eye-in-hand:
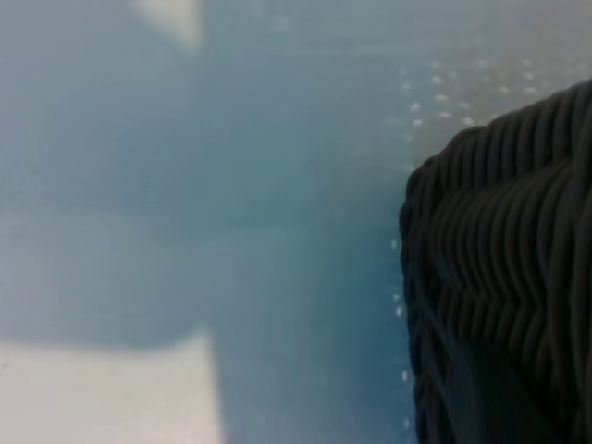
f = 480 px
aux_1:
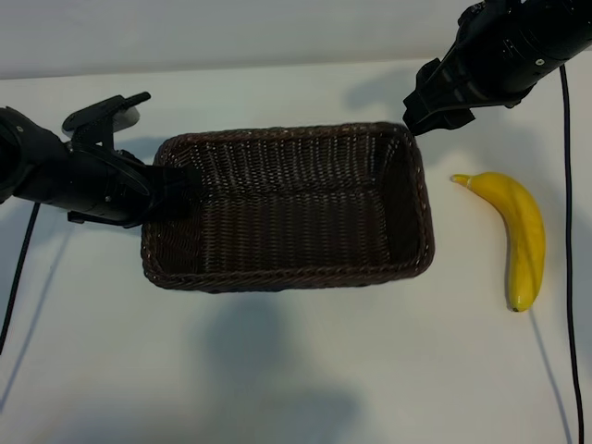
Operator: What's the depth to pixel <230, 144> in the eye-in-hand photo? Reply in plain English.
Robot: 14.4 cm.
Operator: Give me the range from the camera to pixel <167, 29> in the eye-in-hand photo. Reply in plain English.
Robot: The depth is 14.2 cm.
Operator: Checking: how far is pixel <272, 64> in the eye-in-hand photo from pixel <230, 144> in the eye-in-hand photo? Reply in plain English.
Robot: Approximately 2.7 cm.
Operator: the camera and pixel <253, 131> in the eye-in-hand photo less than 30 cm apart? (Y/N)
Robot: Y
